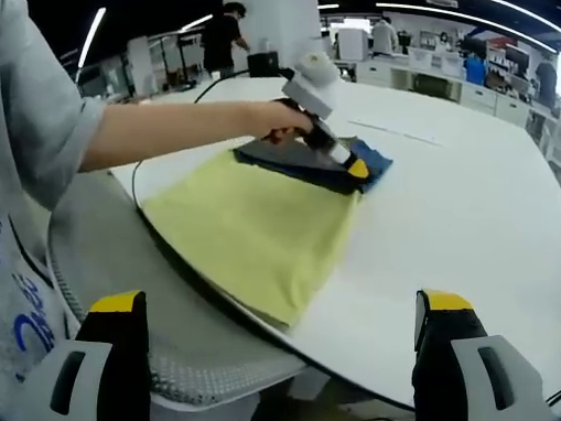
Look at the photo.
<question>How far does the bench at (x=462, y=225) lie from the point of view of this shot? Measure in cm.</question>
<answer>Roughly 28.6 cm</answer>
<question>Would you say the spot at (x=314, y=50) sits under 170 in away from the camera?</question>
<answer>Yes</answer>
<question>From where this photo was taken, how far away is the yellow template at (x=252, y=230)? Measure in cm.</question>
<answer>Roughly 33.8 cm</answer>
